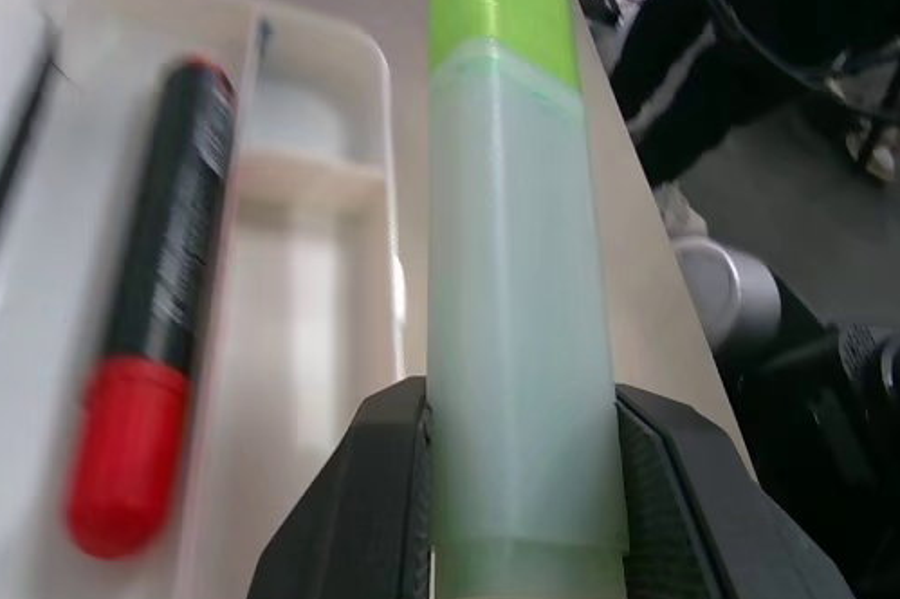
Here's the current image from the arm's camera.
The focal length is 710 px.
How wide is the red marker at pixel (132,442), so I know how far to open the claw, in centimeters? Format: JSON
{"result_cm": 1.6}
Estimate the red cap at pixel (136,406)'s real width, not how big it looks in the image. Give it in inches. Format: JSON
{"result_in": 0.6}
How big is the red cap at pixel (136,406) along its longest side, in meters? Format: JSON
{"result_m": 0.035}
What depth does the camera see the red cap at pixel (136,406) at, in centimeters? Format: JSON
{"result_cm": 12.5}
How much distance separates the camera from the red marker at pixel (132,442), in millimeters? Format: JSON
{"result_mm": 122}
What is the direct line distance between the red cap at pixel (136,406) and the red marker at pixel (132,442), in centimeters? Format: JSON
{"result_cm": 0.7}
